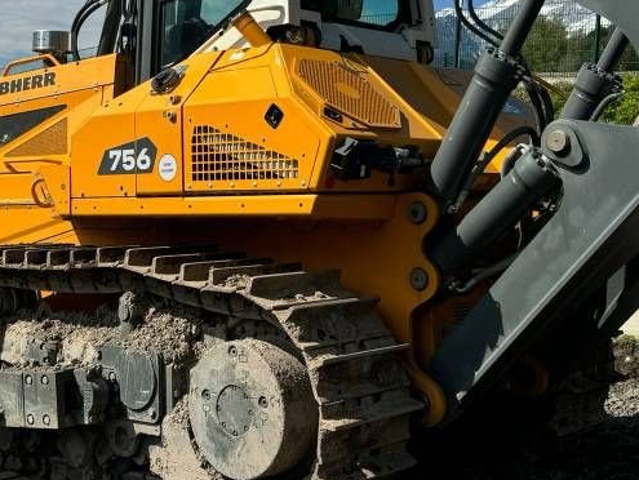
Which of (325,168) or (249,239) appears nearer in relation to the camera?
(325,168)

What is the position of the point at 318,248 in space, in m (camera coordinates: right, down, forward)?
(-0.01, 0.04, 5.19)

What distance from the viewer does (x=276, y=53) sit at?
488 centimetres

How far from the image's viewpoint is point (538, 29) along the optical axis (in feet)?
30.3

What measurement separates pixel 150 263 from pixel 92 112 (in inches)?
39.0

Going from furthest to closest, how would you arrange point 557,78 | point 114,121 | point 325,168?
point 557,78 → point 114,121 → point 325,168

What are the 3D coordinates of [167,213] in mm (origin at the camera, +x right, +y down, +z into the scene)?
(-732, -128, 5134)

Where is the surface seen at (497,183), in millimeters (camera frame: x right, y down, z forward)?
(789, -252, 4788)

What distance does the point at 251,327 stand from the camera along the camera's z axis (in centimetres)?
495

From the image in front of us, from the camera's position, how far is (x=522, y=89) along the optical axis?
754cm

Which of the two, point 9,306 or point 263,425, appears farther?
point 9,306

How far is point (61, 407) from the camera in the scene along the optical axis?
5374 mm

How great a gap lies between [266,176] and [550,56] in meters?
8.77

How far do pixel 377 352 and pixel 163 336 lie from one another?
119 cm

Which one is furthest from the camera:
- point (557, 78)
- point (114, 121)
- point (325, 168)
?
point (557, 78)

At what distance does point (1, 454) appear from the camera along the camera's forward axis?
6.13 metres

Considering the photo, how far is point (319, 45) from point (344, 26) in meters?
0.39

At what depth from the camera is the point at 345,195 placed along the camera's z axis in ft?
15.4

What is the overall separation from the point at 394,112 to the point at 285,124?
0.68 meters

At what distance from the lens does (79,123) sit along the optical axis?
18.5ft

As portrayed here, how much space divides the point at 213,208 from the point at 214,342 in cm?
64

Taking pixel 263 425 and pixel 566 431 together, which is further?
pixel 566 431

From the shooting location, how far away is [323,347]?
4496mm
